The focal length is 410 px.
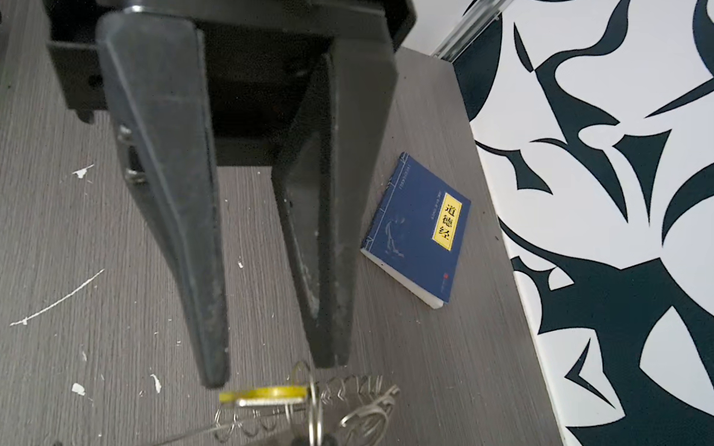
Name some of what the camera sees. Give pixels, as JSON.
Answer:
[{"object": "yellow tag", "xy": [261, 393]}]

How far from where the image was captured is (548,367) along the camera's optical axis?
2.125ft

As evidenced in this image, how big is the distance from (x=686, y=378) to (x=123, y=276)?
0.638 m

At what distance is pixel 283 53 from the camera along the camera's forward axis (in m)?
0.109

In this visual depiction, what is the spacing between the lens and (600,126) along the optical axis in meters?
0.623

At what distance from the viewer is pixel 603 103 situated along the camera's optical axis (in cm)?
62.2

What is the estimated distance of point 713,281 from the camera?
0.510 metres

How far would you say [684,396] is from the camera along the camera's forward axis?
52.1 centimetres

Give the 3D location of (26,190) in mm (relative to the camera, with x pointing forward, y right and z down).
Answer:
(340, -304, -28)

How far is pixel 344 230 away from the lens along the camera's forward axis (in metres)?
0.107

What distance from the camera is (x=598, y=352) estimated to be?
23.53 inches

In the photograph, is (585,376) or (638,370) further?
(585,376)

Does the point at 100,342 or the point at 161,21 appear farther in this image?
the point at 100,342

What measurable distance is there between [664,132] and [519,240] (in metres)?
0.233

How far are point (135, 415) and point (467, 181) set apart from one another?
0.570 meters

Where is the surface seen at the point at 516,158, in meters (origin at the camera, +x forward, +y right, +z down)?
(0.727, 0.266, -0.103)

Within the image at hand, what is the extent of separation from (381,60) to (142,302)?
0.341m

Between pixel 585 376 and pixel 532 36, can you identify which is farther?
pixel 532 36
